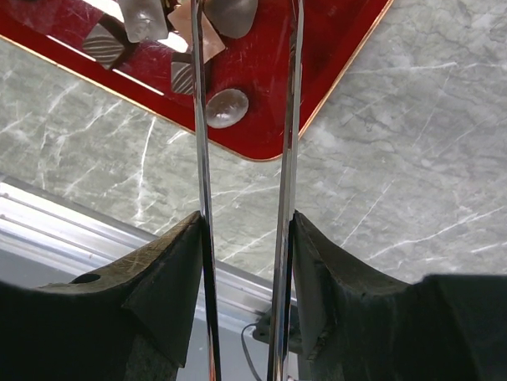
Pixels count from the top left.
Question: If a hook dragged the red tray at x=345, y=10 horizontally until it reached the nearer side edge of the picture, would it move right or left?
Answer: right

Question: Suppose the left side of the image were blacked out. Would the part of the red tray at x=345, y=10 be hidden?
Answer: no

